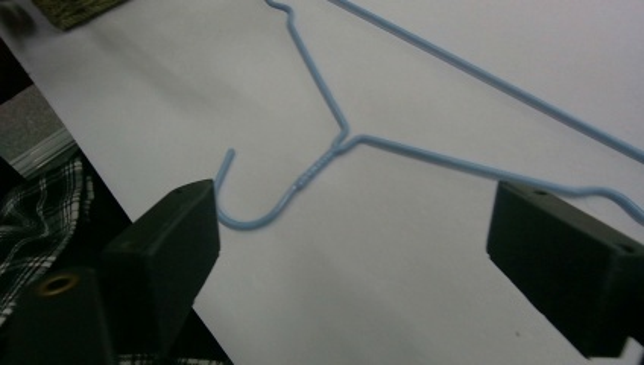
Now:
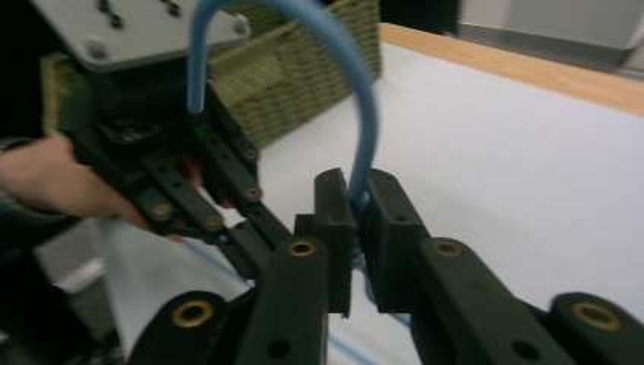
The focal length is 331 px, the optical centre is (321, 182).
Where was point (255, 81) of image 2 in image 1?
out of view
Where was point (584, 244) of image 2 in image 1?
[554, 25]
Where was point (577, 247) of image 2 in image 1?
[548, 28]
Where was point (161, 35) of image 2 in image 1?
out of view
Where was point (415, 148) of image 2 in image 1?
out of view
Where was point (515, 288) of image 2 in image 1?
[489, 62]
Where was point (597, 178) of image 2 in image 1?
out of view
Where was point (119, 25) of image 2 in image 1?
out of view
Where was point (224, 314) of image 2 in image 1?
on the gripper
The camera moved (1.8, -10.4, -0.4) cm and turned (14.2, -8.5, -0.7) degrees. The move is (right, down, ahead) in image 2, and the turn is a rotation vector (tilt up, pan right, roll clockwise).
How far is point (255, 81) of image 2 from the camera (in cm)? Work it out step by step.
Same point in image 1: out of view, so can't triangulate
Depth by eye ~ 37.3 cm
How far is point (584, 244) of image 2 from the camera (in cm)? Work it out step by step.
Same point in image 1: (554, 25)
Lens distortion: small
With the camera's turn undone = (554, 25) rotated by (-14.2, 8.5, 0.7) degrees = (613, 107)
Shift in y = 107 - 244 = -137 px
Pixels from centre = 107 - 182 = -75 px
Depth = (focal length * move down - pixels from centre * move ahead) / shift = (331 * (-10.4) - (-75) * (-0.4)) / (-137) = (-3442.4 - 30) / (-137) = -3472.4 / (-137) = 25.3 cm
